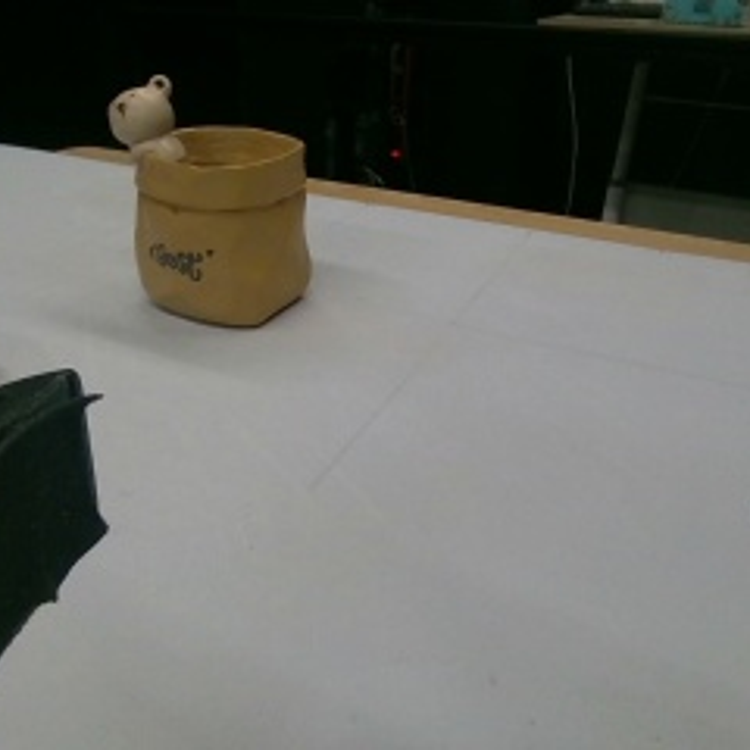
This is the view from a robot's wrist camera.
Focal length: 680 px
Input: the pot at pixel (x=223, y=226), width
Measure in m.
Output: About 0.077 m.
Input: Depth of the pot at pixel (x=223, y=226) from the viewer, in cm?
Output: Roughly 29.3 cm.
